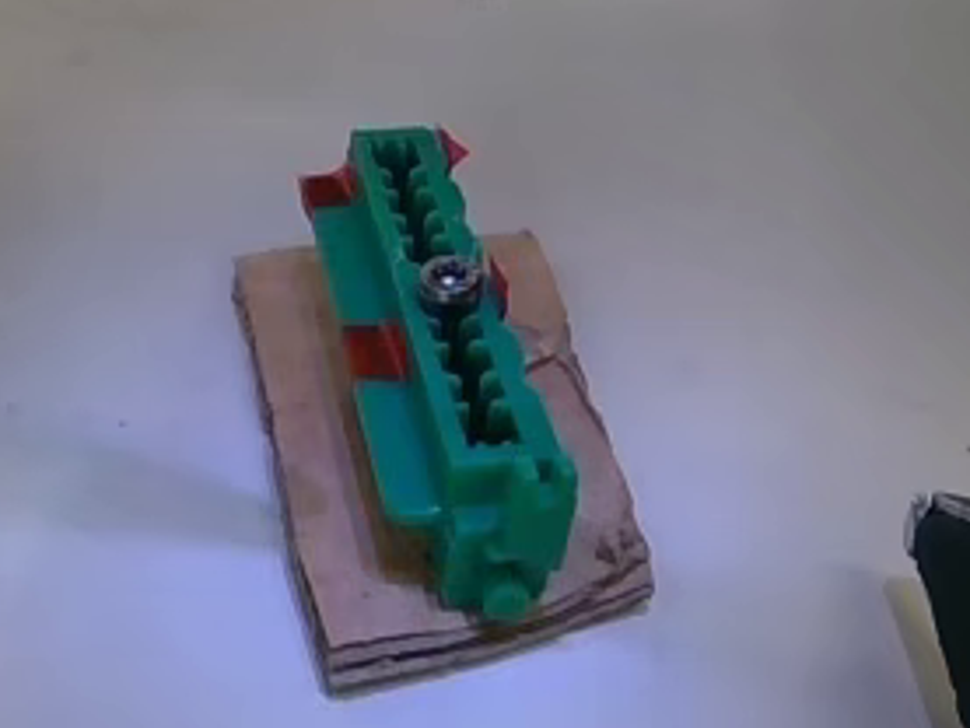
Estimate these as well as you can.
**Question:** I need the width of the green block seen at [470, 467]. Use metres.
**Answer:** 0.014 metres

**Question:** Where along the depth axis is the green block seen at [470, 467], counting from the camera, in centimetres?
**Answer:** 10.1 centimetres

